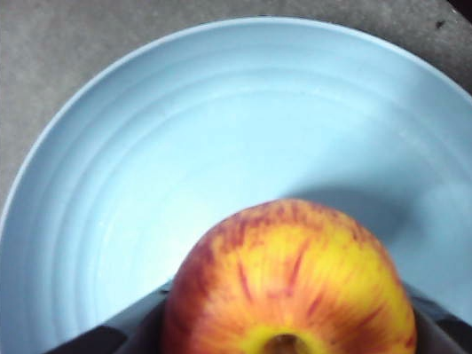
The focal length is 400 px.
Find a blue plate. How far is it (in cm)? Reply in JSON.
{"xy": [228, 115], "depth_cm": 15.1}
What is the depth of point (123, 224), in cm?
15.6
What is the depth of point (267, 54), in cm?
13.8
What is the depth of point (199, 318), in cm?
8.7
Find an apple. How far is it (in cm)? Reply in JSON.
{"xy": [287, 301], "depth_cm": 8.3}
